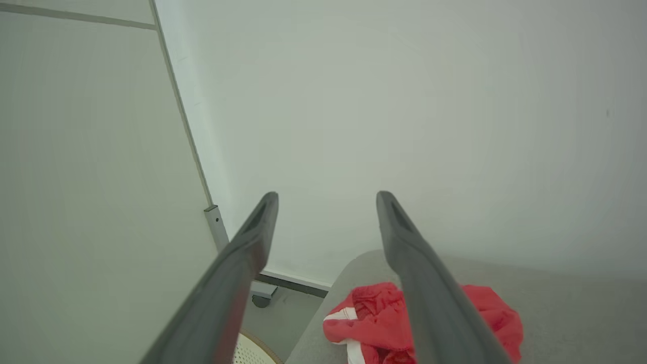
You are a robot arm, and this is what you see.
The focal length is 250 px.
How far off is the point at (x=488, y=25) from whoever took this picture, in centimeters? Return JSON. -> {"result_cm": 42.8}
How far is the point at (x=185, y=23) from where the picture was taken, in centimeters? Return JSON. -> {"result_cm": 67.8}
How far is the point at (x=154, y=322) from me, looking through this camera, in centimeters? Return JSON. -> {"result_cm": 66.1}
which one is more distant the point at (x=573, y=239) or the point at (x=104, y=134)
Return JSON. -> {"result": "point at (x=104, y=134)"}
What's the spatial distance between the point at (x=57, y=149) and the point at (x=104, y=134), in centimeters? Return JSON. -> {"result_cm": 9.4}
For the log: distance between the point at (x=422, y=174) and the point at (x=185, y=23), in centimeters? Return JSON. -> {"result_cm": 76.7}
